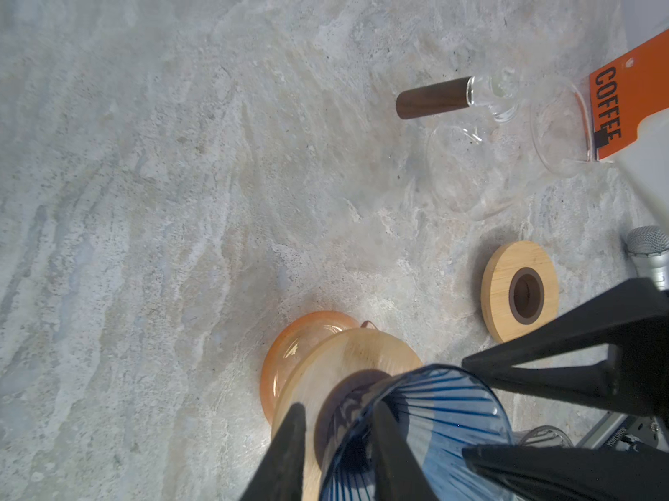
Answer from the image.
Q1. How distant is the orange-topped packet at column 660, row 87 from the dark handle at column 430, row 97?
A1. 14.5 inches

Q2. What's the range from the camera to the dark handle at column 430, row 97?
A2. 9.2 inches

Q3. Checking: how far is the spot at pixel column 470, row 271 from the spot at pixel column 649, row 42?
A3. 15.0 inches

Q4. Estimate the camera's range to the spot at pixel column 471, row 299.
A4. 12.7 inches

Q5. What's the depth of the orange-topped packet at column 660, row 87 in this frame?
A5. 14.1 inches

